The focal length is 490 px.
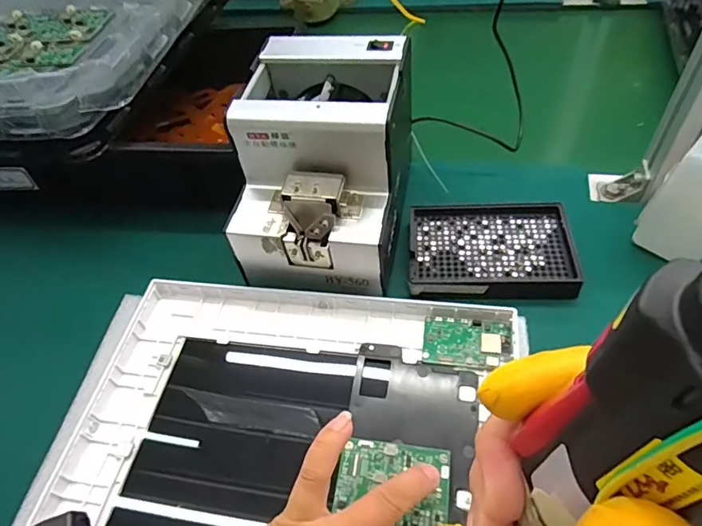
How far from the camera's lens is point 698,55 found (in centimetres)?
37.0

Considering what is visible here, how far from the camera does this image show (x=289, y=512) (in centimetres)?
24.6

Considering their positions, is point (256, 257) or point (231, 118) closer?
point (231, 118)

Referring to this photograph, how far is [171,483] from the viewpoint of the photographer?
1.31m

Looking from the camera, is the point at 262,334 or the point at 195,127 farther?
the point at 195,127

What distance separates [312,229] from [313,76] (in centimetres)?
14.2

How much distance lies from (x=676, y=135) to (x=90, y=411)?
20.07 inches

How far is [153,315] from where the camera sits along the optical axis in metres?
0.42

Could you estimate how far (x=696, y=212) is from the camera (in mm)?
375

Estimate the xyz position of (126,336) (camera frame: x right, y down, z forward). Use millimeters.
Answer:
(-183, 60, 398)

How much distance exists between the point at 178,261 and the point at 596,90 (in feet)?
2.56

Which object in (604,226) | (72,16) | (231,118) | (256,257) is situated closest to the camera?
(231,118)

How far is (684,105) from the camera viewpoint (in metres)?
0.39

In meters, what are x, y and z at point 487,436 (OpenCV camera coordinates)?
(0.045, 0.058, 0.162)

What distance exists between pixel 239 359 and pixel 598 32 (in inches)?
36.88

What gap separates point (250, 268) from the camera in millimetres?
415

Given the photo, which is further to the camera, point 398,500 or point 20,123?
point 20,123

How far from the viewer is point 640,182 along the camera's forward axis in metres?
0.46

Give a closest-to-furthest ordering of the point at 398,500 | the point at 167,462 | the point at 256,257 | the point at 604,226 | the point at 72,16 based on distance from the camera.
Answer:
the point at 398,500, the point at 256,257, the point at 604,226, the point at 72,16, the point at 167,462

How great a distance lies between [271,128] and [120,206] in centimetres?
44.4

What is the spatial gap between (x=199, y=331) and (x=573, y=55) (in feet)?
2.52

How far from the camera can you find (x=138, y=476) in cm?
125.4

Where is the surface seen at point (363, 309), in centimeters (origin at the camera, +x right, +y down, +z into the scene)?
(1.0, 3.8, 40.1)
